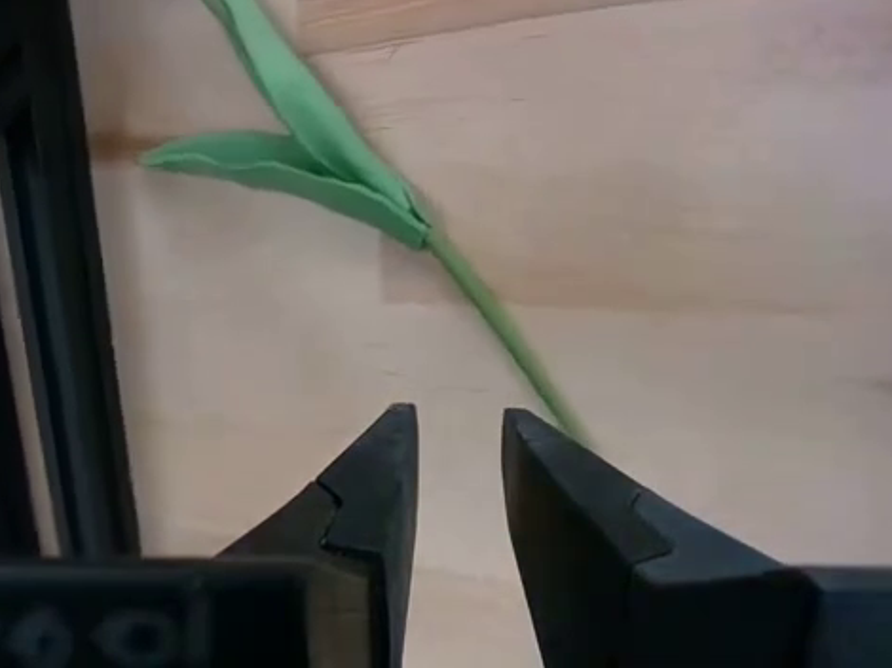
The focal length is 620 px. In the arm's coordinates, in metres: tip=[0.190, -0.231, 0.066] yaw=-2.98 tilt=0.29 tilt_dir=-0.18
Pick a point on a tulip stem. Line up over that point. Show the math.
Tulip stem: at (505, 342)
Spot straight below the gripper: (514, 338)
Error right in the picture ≈ -0.002 m
Error up in the picture ≈ -0.002 m
Picture right, in the arm's axes = (cos(yaw), sin(yaw)) = (cos(-2.98), sin(-2.98)) = (-0.987, -0.161)
Picture up, in the arm's axes = (-sin(yaw), cos(yaw)) = (0.161, -0.987)
Move = error right · picture right + error up · picture up = -0.002 · (-0.987, -0.161) + (-0.002) · (0.161, -0.987) = (0.002, 0.002) m
Goal = tip + move = (0.190, -0.231) + (0.002, 0.002) = (0.192, -0.229) m
Distance to move = √(0.002² + 0.002²) = 0.003 m
Lined up before moving (within 0.02 m)? 0.003 < 0.02, so yes
